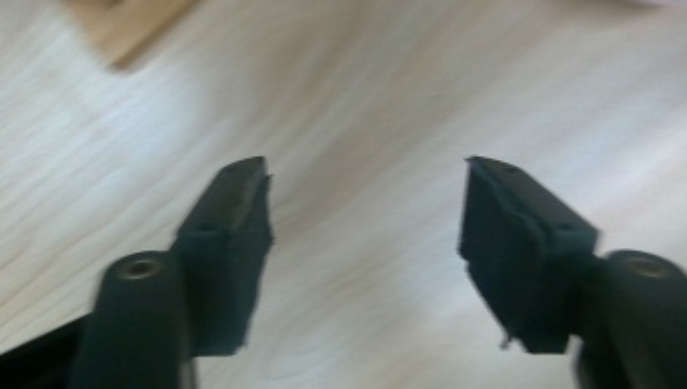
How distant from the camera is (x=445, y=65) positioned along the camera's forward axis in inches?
8.39

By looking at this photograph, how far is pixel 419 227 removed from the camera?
0.214m

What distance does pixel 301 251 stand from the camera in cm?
21.6

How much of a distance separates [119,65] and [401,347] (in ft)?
0.652

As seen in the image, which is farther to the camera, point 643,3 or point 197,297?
point 643,3

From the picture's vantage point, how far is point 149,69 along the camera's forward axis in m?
0.218

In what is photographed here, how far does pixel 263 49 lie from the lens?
216mm

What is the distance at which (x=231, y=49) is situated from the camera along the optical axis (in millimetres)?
217

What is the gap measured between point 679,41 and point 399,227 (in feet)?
0.527

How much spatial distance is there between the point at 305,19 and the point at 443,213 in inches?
4.62

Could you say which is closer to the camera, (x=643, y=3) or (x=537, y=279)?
(x=537, y=279)

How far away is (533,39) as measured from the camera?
212 mm

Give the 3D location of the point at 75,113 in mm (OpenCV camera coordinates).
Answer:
(-137, -41, 220)

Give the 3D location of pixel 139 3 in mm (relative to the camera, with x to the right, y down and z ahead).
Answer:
(-99, -93, 210)

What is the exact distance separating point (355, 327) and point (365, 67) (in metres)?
0.129

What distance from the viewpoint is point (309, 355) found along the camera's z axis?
0.711ft

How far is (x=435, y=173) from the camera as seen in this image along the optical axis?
0.214 metres

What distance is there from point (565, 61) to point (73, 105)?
24.6 centimetres

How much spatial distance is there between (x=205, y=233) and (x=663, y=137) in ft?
0.739

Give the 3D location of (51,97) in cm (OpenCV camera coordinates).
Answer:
(-15.0, -5.0, 22.0)

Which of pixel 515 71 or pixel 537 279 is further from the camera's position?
pixel 515 71
